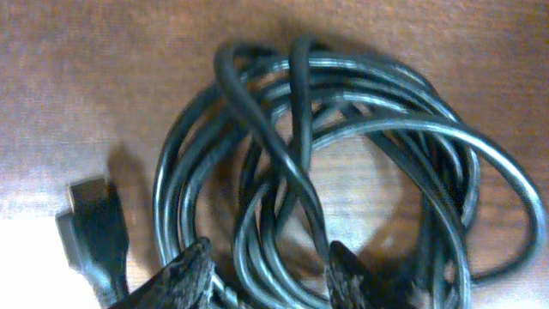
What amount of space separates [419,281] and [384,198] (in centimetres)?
4.3

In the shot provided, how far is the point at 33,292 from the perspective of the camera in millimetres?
119

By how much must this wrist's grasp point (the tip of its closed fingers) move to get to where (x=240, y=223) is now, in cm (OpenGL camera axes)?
(-1.2, 0.8, -0.9)

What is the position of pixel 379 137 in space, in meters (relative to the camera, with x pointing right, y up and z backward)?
(0.041, 0.007, -0.110)

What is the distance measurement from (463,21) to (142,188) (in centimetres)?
15.1

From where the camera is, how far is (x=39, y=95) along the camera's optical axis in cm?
10.1

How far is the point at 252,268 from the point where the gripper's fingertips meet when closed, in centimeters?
2.3

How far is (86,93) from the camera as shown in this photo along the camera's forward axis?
0.339ft

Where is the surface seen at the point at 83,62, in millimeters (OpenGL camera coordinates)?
(-70, 34, -101)

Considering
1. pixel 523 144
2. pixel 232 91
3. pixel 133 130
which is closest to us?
pixel 232 91

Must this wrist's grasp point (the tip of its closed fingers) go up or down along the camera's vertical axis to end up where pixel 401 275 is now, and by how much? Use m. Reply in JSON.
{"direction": "down", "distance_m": 0.027}

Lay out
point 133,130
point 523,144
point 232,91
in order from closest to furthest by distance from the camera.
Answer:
point 232,91 → point 133,130 → point 523,144

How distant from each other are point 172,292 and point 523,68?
16.5 centimetres

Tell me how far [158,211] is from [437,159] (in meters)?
0.116

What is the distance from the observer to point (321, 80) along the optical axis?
3.97 inches

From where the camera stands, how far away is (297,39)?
0.349ft

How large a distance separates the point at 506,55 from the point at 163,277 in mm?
159

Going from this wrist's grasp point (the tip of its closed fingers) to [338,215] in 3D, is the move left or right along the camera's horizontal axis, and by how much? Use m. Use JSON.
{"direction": "right", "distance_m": 0.030}

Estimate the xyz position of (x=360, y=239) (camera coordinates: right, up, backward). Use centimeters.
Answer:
(4.1, -4.1, -13.5)

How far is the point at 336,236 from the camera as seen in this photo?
0.433ft

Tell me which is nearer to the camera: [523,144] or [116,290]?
[116,290]

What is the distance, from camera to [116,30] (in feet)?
0.328

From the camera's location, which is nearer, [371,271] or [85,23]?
[85,23]

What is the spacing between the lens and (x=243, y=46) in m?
0.105

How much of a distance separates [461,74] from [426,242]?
3.05 inches

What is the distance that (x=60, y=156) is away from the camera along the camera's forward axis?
10.7 cm

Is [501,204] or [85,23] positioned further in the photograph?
[501,204]
